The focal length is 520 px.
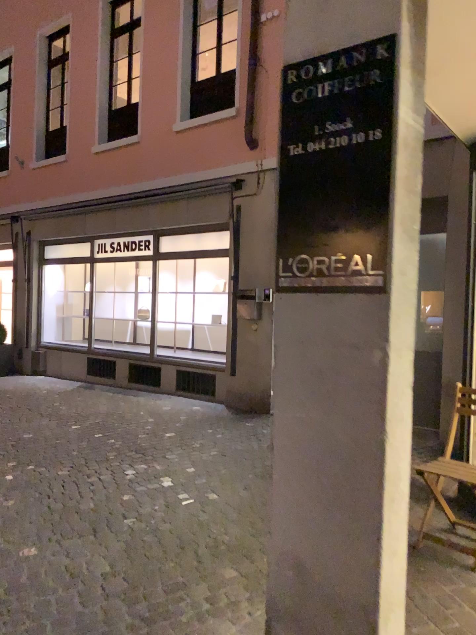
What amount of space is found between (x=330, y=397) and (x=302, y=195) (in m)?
0.56

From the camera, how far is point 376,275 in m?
1.35

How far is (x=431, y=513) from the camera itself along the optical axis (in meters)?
3.11

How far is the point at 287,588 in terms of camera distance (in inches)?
58.7

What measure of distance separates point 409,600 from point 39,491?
2.66 m

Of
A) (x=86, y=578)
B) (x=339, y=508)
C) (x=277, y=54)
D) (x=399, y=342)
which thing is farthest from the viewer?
(x=86, y=578)

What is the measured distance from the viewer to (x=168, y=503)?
357 centimetres

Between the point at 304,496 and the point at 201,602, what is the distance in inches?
48.9

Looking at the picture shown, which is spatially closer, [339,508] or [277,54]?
[339,508]

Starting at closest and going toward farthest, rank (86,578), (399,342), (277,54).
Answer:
1. (399,342)
2. (277,54)
3. (86,578)

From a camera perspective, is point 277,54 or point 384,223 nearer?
point 384,223

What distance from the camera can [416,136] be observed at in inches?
53.2

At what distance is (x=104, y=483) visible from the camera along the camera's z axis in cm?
396

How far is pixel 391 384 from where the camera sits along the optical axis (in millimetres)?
1341

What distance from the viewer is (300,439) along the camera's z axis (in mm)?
1482

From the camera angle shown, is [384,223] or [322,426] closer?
[384,223]

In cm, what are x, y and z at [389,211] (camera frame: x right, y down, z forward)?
(38, -25, 133)

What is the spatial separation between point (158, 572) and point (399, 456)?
5.82 ft

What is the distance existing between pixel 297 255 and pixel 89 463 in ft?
11.8

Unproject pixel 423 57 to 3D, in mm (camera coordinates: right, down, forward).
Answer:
(667, -905, 1873)

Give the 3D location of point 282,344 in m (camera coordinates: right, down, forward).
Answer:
(0.13, 0.10, 1.51)

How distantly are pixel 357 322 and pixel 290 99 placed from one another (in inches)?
27.0

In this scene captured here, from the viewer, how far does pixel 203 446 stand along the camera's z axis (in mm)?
4992
